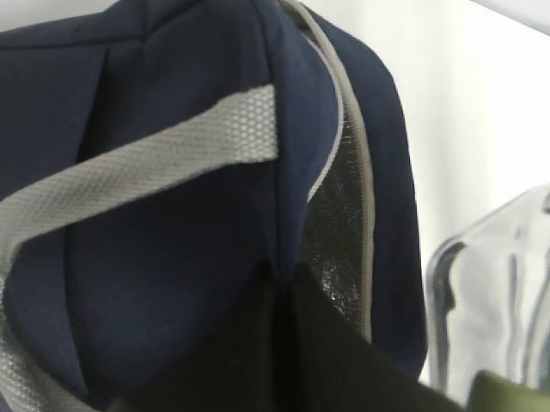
The image puts the point at x=105, y=318 at a depth of 132 millimetres.
Judging by eye, the point at x=416, y=71 is 505 millimetres from the camera.
Looking through the camera, the point at x=485, y=180 is about 570 millimetres away.
The direct distance between the point at x=451, y=108 and the point at x=529, y=89 works out to 190 millimetres.
With the point at x=451, y=108 set to zero depth, the point at x=529, y=89 sits at 98 millimetres.
In this image, the depth of the point at x=464, y=92 is roughly 550 millimetres.
From the lens, the point at x=461, y=143 is about 544 millimetres away.
